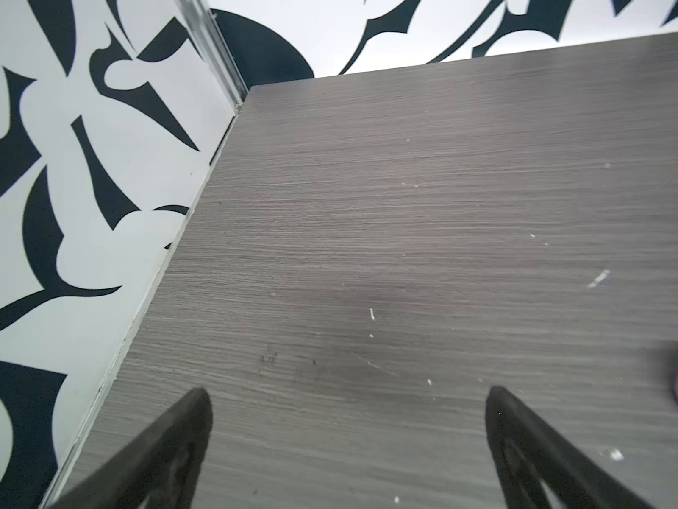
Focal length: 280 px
From the viewpoint of this photo, the surface at column 589, row 211 is 261mm away.
The surface at column 341, row 330 appears at a camera distance of 259mm.
The photo places the surface at column 49, row 186 at a depth of 292mm.
From where the picture was taken, the surface at column 14, row 424 is about 273mm away.
From the surface at column 341, row 330 to the surface at column 589, row 211 it is 254mm.
The z-distance from the camera to the surface at column 546, row 472 is 67mm.
distance from the surface at column 49, row 186 to the surface at column 658, row 182 is roughly 598mm
